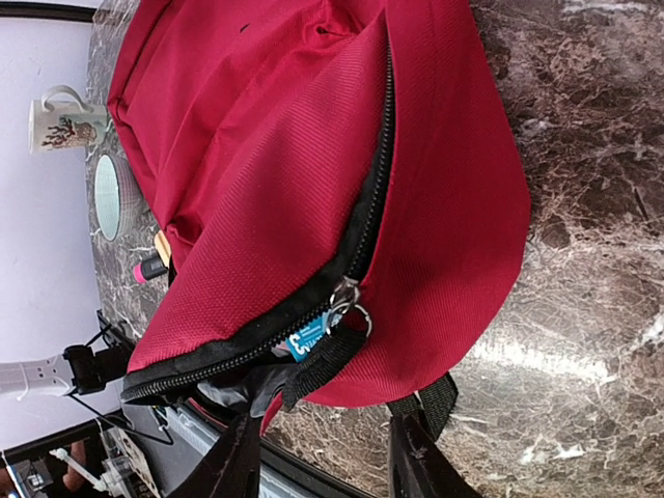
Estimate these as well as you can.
[INFO] estimated depth of the spot at pixel (342, 442): 27.4cm
[INFO] lens-to-spot at pixel (540, 341) distance: 16.6cm
[INFO] nearer to lens (the spot at pixel (333, 206) / the spot at pixel (91, 338)): the spot at pixel (333, 206)
